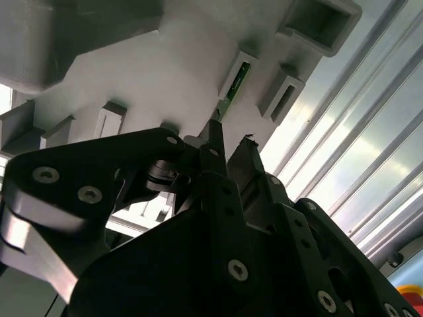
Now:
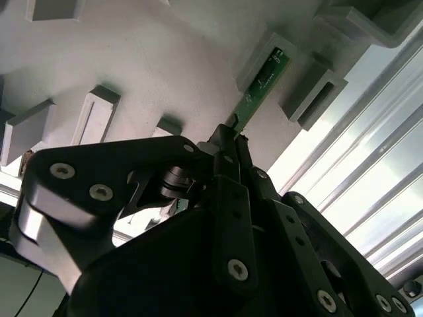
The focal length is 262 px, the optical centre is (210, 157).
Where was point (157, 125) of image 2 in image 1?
hidden
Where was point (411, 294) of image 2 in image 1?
[394, 264]
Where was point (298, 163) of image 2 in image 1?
[280, 153]
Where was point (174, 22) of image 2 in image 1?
[164, 47]
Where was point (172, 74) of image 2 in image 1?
[167, 88]
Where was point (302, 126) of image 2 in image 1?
[274, 122]
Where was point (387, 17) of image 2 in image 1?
[328, 32]
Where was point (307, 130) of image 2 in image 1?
[279, 125]
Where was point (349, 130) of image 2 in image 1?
[320, 122]
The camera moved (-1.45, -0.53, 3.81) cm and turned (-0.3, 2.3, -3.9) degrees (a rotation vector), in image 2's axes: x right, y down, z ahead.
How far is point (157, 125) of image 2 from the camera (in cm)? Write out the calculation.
In image 1: hidden, so can't triangulate
Estimated depth: about 17.5 cm
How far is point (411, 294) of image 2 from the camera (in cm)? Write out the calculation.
In image 1: (394, 264)
Lens distortion: small
Corrected for the turn = (394, 264) rotated by (0.3, -2.3, 3.9) degrees = (371, 271)
Disparity in x = 371 - 411 = -40 px
Pixels from centre = 371 - 210 = 161 px
Depth = (focal length * move right - pixels from centre * move ahead) / disparity = (262 * (-1.45) - 161 * 3.81) / (-40) = (-379.9 - 613.41) / (-40) = -993.31 / (-40) = 24.8 cm
